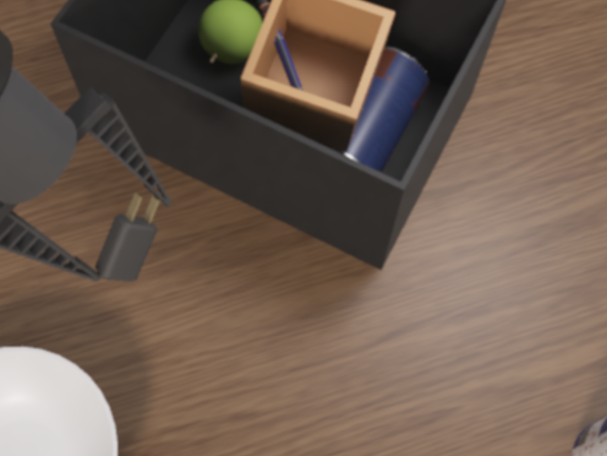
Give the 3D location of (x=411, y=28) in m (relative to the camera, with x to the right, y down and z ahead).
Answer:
(0.097, -0.180, 0.802)

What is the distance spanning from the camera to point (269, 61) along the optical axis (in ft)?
2.44

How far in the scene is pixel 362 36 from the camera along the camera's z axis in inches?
29.06

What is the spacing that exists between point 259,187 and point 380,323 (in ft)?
0.51

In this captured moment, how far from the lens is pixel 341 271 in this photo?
2.584ft

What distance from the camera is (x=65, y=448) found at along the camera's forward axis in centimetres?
72.3

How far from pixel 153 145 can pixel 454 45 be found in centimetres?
28.2

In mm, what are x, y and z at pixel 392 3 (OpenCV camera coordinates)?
(78, -197, 785)

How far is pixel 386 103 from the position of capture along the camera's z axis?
77.5 cm

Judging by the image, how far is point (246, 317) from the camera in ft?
2.53

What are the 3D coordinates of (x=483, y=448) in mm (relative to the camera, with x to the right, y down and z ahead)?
(145, 177, 733)

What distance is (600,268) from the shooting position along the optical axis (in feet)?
2.60

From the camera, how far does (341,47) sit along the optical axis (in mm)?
770

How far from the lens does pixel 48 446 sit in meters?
0.72
